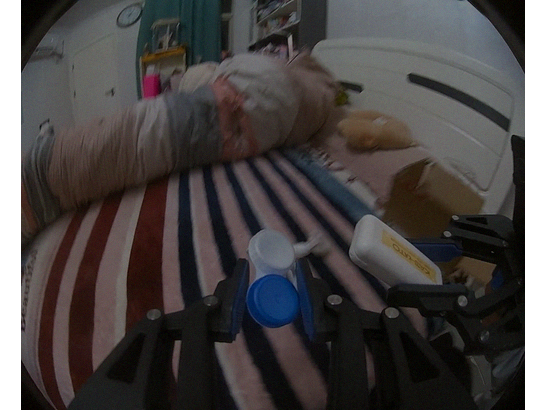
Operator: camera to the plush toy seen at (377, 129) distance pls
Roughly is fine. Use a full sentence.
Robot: Along the camera's viewing axis, the plush toy seen at (377, 129) is 0.51 meters out.
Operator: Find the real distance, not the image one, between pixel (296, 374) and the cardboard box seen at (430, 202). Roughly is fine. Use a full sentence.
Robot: The distance of pixel (296, 374) from the cardboard box seen at (430, 202) is about 0.27 meters.
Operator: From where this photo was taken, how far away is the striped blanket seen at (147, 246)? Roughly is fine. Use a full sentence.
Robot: Along the camera's viewing axis, the striped blanket seen at (147, 246) is 0.32 meters out.
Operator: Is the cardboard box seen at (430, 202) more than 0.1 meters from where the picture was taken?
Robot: Yes.
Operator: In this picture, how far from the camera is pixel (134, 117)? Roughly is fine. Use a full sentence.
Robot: The distance between the camera and pixel (134, 117) comes out to 0.38 meters.
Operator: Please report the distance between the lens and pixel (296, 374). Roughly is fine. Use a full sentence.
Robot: Pixel (296, 374) appears at a camera distance of 0.17 meters.
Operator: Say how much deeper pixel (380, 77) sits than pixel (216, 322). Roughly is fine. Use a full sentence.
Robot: Seen from the camera, pixel (380, 77) lies further off than pixel (216, 322) by about 0.63 meters.
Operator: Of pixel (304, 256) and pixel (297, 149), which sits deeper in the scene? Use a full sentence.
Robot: Of pixel (304, 256) and pixel (297, 149), the more distant from the viewpoint is pixel (297, 149).
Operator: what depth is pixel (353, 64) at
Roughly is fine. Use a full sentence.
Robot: The camera is separated from pixel (353, 64) by 0.82 meters.
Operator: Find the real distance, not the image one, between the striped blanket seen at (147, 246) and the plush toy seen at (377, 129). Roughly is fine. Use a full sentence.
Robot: The distance separating the striped blanket seen at (147, 246) and the plush toy seen at (377, 129) is roughly 0.69 meters.
